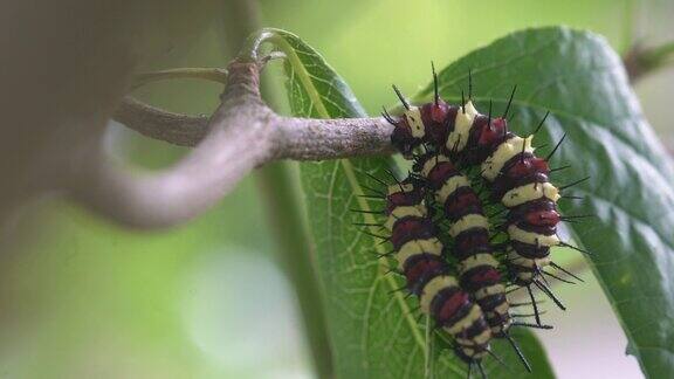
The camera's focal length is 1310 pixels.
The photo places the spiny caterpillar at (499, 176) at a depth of 127 millimeters.
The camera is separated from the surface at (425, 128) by 123 millimeters.
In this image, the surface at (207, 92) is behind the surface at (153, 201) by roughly 33 millimeters.
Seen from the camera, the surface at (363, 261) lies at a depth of 128 millimeters.
